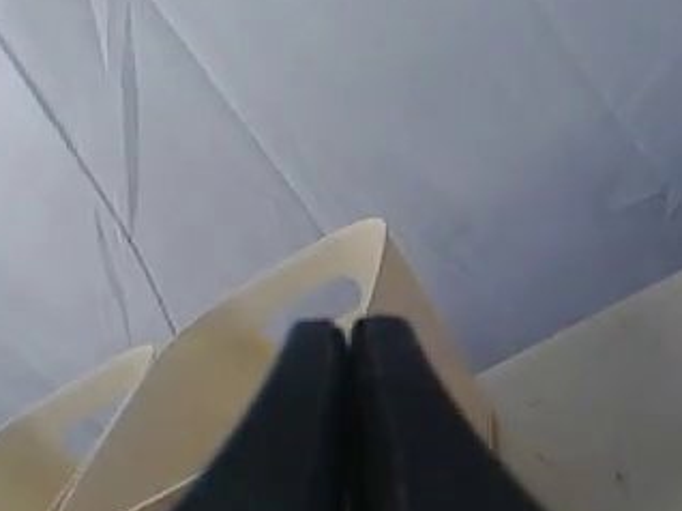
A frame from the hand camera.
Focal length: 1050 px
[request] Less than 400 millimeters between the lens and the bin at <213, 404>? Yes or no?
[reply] no
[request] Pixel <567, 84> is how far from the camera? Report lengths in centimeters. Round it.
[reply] 77 centimeters
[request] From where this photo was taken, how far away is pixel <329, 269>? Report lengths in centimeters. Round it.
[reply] 69 centimeters
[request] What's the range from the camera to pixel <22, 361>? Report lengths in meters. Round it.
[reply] 0.98 meters
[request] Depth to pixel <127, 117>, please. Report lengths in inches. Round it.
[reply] 34 inches
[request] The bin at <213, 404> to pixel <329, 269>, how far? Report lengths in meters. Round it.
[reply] 0.11 meters
